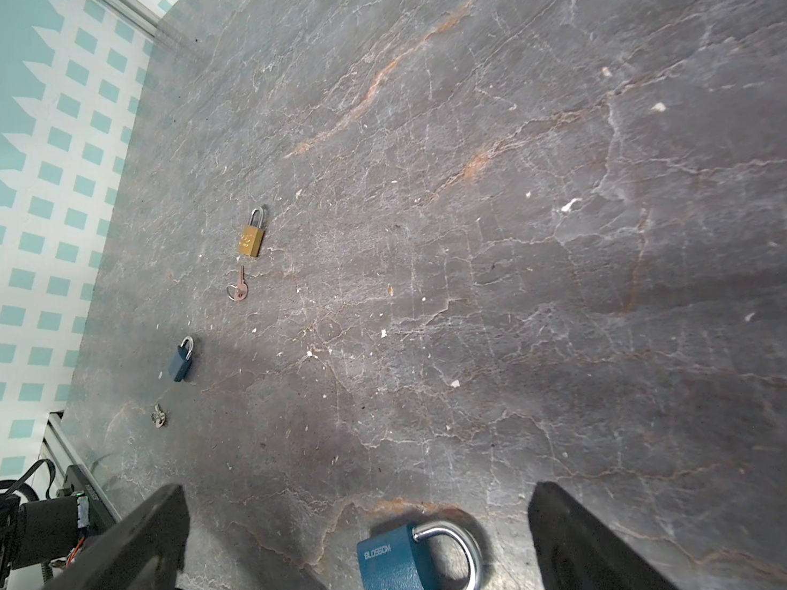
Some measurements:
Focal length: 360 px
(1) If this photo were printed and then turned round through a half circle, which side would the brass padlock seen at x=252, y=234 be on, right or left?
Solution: Right
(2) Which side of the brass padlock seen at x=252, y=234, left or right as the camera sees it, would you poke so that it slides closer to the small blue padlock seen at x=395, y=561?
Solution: Left
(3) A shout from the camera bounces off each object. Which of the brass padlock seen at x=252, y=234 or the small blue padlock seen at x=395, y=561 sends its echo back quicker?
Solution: The small blue padlock
